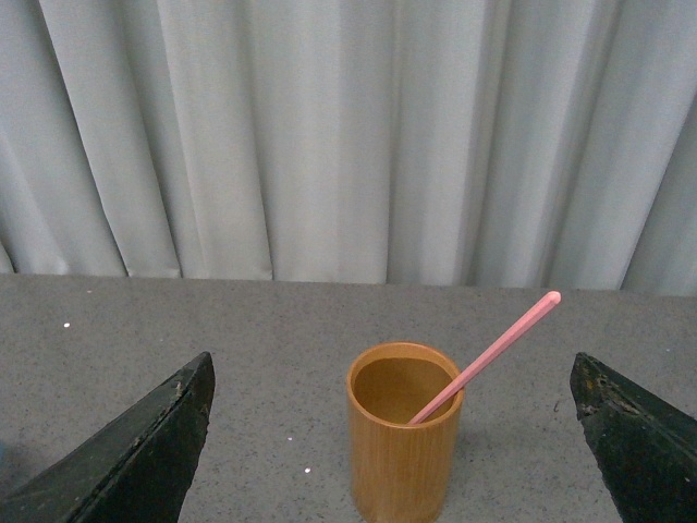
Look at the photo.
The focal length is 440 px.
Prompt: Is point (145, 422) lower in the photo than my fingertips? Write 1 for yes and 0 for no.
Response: 1

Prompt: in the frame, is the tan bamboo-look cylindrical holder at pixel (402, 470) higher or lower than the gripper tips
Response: lower

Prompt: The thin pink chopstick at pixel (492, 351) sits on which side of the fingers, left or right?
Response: right

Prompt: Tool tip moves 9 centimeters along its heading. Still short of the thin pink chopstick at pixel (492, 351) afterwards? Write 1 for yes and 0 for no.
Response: 1

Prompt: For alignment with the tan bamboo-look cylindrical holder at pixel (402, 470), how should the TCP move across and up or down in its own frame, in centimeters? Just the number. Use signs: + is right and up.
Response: (2.8, -19.8)

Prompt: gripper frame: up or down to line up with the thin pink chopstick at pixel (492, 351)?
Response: down

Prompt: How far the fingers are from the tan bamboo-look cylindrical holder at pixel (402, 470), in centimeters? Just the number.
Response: 22.9

